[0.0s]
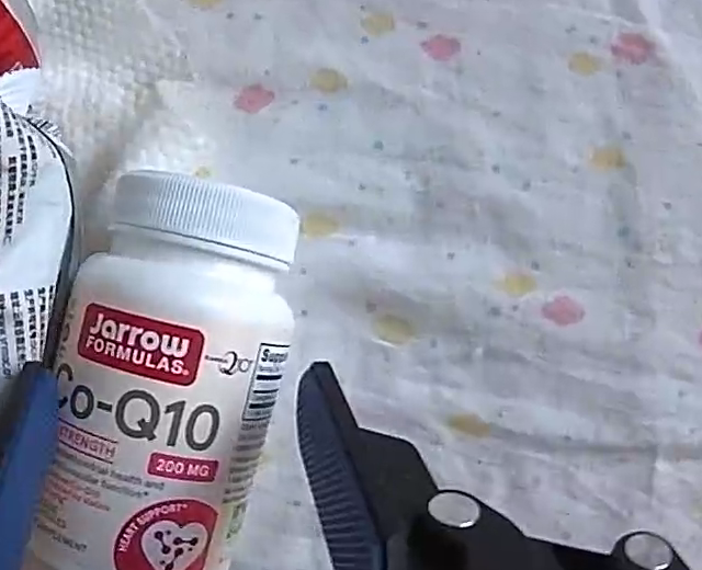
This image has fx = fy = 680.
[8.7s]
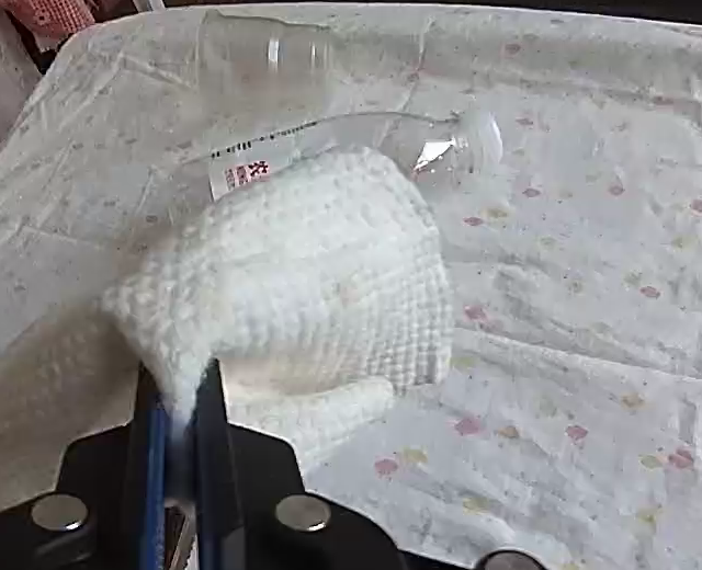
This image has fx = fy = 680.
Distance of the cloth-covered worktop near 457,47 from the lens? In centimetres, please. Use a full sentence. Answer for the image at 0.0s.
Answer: The cloth-covered worktop near 457,47 has a depth from the camera of 15.7 cm.
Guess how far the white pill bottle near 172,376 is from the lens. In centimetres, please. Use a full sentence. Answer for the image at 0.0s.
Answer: Measured from the camera, the white pill bottle near 172,376 is 11.5 cm away.
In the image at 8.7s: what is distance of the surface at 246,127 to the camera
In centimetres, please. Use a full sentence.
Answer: The photo places the surface at 246,127 at a depth of 44.8 cm.
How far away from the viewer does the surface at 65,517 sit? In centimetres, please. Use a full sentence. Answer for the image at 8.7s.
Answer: From the lens, the surface at 65,517 is about 7.4 cm away.
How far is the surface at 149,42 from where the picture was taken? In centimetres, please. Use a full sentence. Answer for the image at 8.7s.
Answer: Looking through the camera, the surface at 149,42 is about 51.9 cm away.
